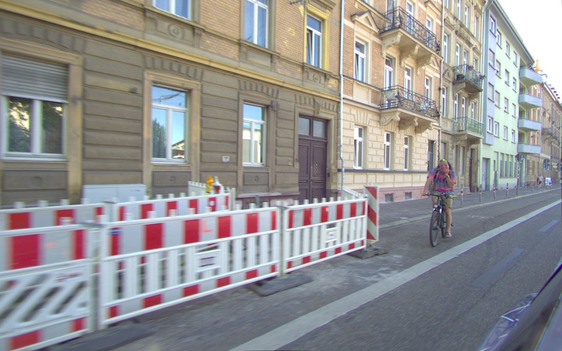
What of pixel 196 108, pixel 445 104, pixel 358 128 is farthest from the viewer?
pixel 445 104

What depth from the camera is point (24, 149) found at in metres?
5.93

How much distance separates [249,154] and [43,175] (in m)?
5.15

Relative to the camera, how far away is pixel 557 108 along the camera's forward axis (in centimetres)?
5304

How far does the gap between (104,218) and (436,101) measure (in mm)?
18605

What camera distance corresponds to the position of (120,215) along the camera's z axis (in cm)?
380

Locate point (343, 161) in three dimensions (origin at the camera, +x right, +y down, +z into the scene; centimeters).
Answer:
(256, -41, 1128)

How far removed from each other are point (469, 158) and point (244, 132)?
19.5m

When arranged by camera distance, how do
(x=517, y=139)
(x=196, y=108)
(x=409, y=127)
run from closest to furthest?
1. (x=196, y=108)
2. (x=409, y=127)
3. (x=517, y=139)

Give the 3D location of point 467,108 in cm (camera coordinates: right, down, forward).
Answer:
(1411, -457, 2154)

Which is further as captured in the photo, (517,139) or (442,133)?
(517,139)

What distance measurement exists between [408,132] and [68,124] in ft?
48.4

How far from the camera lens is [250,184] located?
879 cm

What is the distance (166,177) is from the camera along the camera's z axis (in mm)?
7110

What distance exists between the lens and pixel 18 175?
534cm

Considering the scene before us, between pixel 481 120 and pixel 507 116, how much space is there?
888 cm

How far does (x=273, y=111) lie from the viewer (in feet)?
30.3

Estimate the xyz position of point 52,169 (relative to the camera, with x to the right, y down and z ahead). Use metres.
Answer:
(-4.41, -0.04, 5.69)

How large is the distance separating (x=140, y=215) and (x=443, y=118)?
1894 centimetres

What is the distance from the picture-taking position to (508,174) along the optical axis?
96.0 feet

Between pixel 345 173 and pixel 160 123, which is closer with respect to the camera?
pixel 160 123

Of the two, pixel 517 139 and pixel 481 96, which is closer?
pixel 481 96

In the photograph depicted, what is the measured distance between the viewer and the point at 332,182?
11270mm
